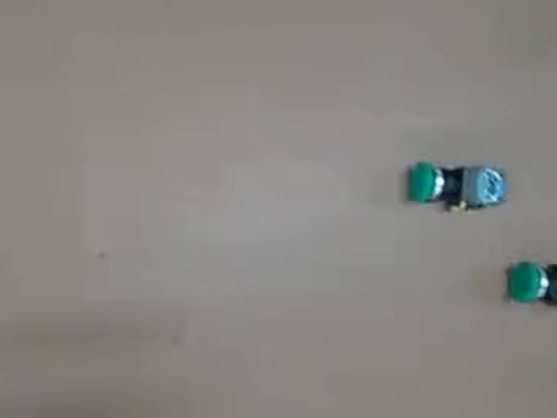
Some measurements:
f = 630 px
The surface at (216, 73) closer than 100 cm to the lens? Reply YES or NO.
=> YES
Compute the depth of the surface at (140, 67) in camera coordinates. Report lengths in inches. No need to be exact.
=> 23 in
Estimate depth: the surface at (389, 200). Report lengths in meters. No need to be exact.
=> 0.62 m
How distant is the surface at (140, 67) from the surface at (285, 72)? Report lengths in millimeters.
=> 137 mm
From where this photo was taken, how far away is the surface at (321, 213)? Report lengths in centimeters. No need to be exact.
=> 61 cm
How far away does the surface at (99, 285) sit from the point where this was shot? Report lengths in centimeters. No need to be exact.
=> 56 cm
